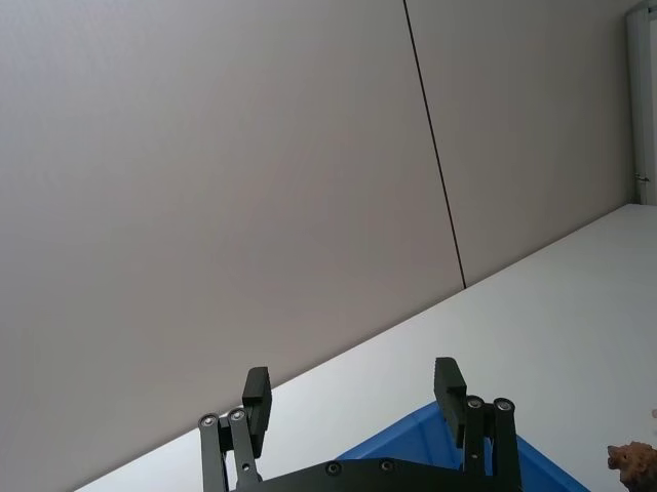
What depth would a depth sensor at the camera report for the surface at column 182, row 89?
The surface at column 182, row 89 appears at a camera distance of 47.2 centimeters.
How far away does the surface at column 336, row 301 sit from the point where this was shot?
The distance between the camera and the surface at column 336, row 301 comes out to 59.8 centimeters.
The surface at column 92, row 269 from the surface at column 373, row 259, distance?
The surface at column 373, row 259 lies at a distance from the surface at column 92, row 269 of about 36.9 centimeters.
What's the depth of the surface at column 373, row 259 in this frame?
In camera coordinates, the surface at column 373, row 259 has a depth of 61.0 centimeters.
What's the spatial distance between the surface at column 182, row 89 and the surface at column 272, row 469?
The 3D distance between the surface at column 182, row 89 and the surface at column 272, row 469 comes to 44.3 centimeters.
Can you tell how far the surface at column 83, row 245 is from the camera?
Measured from the camera, the surface at column 83, row 245 is 45.8 centimeters away.
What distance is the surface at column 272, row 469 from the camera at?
The scene depth at the surface at column 272, row 469 is 43.6 centimeters.
